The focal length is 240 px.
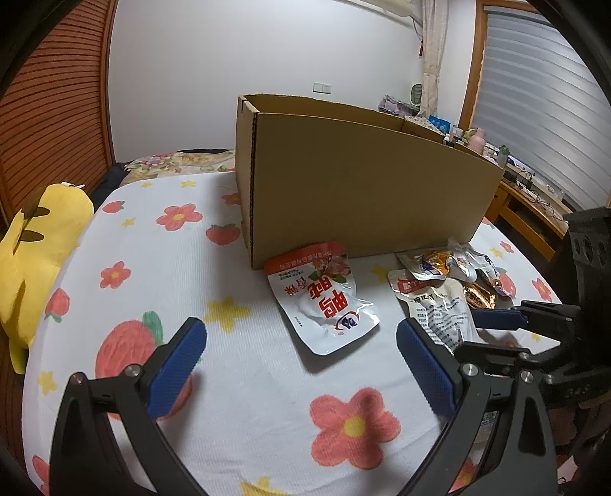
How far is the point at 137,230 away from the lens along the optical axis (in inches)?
8.18

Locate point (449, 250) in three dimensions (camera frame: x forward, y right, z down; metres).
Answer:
(0.243, 0.174, -0.003)

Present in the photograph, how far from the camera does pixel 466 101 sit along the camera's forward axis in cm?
129.9

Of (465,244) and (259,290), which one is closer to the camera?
(259,290)

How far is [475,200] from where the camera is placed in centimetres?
21.9

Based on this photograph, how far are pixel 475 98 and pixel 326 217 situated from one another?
85.87 inches

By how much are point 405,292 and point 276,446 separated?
159 millimetres

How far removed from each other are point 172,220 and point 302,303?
0.563 feet

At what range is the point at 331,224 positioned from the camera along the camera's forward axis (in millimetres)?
181

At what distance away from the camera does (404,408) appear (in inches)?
4.48

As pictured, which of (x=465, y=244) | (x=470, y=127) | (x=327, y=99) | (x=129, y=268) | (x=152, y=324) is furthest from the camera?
(x=327, y=99)

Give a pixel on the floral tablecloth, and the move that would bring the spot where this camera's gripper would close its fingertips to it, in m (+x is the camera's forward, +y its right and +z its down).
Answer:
(160, 275), offset (0.039, -0.119, -0.016)

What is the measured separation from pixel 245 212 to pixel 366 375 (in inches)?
6.35

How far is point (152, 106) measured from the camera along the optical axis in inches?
52.67

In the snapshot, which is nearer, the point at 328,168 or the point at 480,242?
the point at 328,168

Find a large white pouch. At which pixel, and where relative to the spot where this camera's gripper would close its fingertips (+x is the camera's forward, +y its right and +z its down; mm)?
[443,313], offset (33, 115, 15)

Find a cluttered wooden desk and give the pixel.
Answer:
(535,206)

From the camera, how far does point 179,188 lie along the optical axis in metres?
0.287

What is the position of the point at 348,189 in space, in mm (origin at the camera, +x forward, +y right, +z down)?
(161, 31, -45)

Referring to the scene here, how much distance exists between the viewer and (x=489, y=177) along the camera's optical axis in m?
0.200

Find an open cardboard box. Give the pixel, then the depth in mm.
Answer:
(363, 198), 171 mm

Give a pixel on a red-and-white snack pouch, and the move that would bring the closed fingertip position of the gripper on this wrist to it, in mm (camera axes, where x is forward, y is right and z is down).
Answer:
[325,305], offset (27, 15, 1)

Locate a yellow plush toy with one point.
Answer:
[34,244]
